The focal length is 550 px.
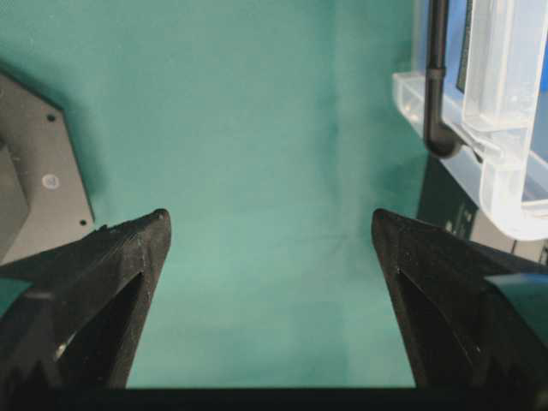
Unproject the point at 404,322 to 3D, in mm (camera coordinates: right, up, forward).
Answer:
(37, -32, 144)

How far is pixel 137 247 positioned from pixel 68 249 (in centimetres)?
2.4

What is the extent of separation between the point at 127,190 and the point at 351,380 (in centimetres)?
29.0

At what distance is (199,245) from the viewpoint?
434 mm

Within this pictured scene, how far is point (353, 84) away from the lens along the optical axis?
380 millimetres

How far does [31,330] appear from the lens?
9.1cm

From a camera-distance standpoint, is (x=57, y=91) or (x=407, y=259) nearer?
(x=407, y=259)

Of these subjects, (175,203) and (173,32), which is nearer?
(173,32)

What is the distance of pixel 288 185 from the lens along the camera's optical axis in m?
0.415

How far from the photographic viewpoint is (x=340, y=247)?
0.449 metres

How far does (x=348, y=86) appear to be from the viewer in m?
0.381

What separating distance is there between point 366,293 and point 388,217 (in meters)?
0.333

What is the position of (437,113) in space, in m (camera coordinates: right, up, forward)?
(0.092, 0.047, 0.289)

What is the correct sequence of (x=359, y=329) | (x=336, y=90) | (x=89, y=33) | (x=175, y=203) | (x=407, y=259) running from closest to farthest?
(x=407, y=259)
(x=89, y=33)
(x=336, y=90)
(x=175, y=203)
(x=359, y=329)

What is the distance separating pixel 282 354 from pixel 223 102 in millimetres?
248

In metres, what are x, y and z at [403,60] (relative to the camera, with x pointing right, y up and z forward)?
(0.096, 0.097, 0.376)

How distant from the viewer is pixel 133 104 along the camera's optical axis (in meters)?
0.372

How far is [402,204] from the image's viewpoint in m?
0.434

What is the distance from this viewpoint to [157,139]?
38.6 centimetres

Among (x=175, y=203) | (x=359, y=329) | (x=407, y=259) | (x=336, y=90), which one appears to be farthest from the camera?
(x=359, y=329)

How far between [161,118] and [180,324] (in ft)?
0.623

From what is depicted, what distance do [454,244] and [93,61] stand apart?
0.295m

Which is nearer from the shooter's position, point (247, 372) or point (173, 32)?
point (173, 32)
